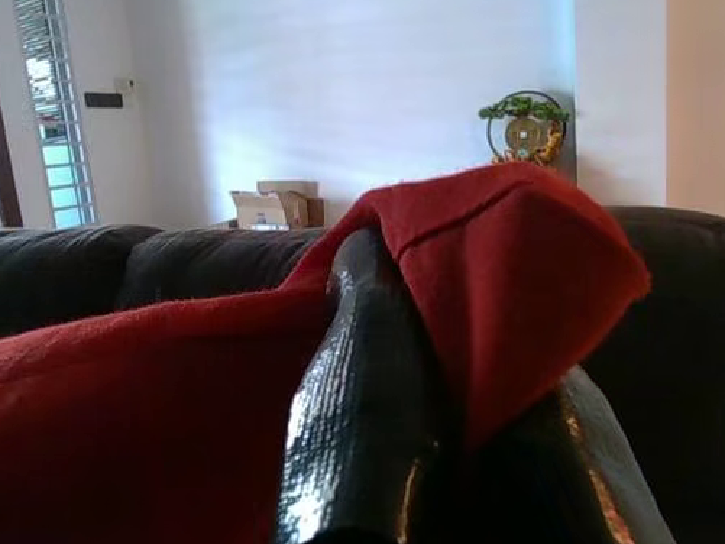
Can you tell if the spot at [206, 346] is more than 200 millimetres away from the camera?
No
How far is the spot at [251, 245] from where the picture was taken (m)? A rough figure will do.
0.62 metres
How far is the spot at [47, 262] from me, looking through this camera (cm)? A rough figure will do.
77 centimetres
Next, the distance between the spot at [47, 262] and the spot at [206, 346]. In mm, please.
791 millimetres
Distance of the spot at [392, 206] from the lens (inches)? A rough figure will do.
3 inches
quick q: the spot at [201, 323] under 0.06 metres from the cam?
No
